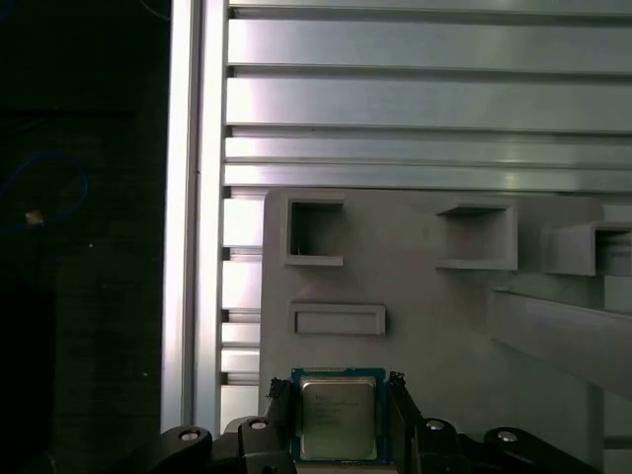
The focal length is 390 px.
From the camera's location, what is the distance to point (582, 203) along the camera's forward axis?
0.824 feet

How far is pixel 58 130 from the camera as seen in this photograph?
110.4 centimetres

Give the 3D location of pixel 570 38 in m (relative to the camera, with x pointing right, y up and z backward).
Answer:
(0.170, 0.136, -0.259)

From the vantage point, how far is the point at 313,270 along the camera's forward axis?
246mm

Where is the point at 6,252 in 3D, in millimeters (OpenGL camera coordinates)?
(-875, -30, -1089)

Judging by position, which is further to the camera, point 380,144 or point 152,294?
point 152,294

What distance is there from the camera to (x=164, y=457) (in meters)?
0.091

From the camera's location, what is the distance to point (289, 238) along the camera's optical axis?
8.27 inches

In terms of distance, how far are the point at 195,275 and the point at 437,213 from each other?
16.0 cm

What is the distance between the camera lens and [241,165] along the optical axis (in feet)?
0.832

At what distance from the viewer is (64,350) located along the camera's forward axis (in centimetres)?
108.2

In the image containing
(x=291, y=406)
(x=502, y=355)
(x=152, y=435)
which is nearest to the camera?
(x=291, y=406)

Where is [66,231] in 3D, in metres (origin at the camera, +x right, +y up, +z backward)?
(-0.709, 0.029, -1.097)

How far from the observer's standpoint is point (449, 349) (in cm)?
24.6

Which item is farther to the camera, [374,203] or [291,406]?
[374,203]

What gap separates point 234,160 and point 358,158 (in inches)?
3.20

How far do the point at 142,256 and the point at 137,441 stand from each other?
519 mm

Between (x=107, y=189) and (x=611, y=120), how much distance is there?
3.808 feet

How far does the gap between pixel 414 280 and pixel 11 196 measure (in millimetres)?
1268

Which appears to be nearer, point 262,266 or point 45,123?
point 262,266

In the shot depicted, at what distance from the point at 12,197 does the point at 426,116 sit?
1258mm

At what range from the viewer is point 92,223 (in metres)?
1.099

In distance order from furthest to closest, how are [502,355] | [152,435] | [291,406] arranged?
[152,435]
[502,355]
[291,406]
